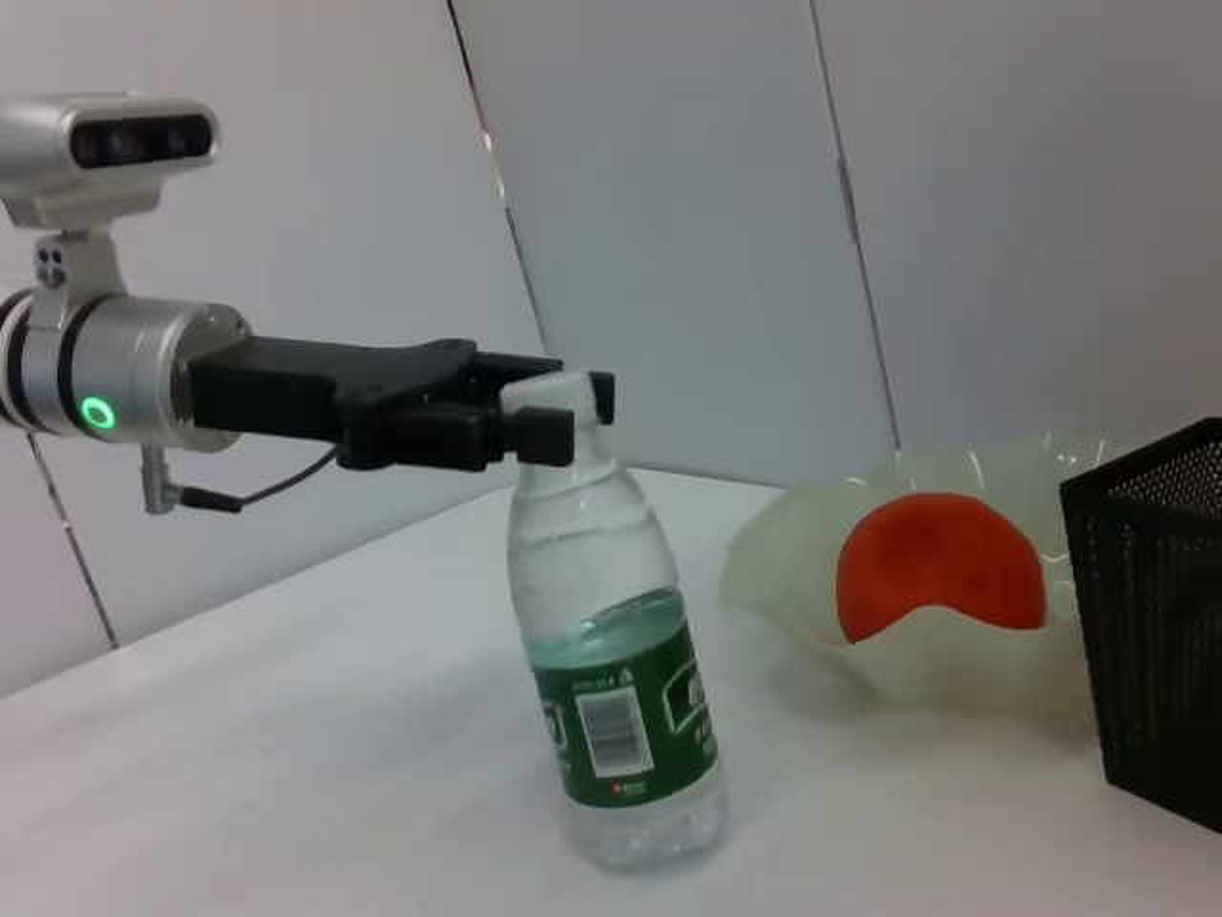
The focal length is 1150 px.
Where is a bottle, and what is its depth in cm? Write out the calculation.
Pixel: (592, 562)
Endpoints: (546, 377), (659, 865)
Apparent size = sqrt((659 - 546)**2 + (865 - 377)**2) = 501 px
Real size ~ 17.7 cm
Distance = focal length * real size / apparent size = 1150 * 17.7 / 501 = 40.6 cm
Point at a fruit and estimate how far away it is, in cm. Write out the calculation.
Pixel: (927, 549)
Endpoints: (839, 570), (1037, 557)
Apparent size = sqrt((1037 - 839)**2 + (570 - 557)**2) = 198 px
Real size ~ 8.1 cm
Distance = focal length * real size / apparent size = 1150 * 8.1 / 198 = 47.0 cm
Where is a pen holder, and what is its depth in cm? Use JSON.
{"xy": [1142, 514], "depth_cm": 34.0}
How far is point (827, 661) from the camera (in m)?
0.47
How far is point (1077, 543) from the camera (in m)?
0.37
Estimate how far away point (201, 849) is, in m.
0.52
